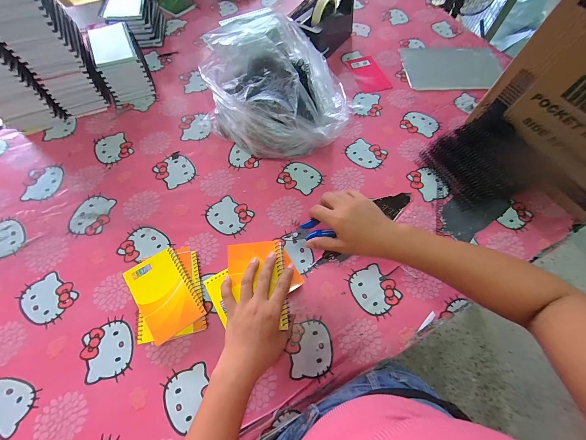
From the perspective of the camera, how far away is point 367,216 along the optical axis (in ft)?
1.14

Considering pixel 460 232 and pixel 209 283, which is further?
pixel 460 232

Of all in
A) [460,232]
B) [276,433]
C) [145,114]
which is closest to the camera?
[276,433]

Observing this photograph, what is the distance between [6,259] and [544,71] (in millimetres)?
987

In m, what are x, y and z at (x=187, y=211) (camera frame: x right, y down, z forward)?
(-0.203, -0.017, 0.501)

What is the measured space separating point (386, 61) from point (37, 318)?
0.93m

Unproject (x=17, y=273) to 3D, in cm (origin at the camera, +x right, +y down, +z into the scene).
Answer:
(-47.3, 9.1, 44.6)

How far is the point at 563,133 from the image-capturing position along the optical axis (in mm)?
457

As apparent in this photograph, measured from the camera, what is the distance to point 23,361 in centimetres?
38.7

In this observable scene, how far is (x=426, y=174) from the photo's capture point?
545mm

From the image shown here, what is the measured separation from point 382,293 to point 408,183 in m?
0.24

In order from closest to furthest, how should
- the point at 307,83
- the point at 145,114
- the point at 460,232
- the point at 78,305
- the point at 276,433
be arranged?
1. the point at 276,433
2. the point at 78,305
3. the point at 460,232
4. the point at 307,83
5. the point at 145,114

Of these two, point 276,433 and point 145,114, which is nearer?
point 276,433

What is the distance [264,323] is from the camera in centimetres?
32.8

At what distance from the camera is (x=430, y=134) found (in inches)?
23.16

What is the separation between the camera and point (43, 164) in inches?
21.50

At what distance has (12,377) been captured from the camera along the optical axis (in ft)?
1.25

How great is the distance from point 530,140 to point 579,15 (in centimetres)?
19.4

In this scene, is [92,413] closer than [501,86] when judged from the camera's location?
Yes

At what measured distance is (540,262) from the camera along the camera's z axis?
4.708 ft

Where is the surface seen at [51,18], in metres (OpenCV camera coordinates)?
(-0.426, -0.357, 0.459)

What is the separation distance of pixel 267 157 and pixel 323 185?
13.5 centimetres

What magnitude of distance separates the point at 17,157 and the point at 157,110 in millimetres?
298
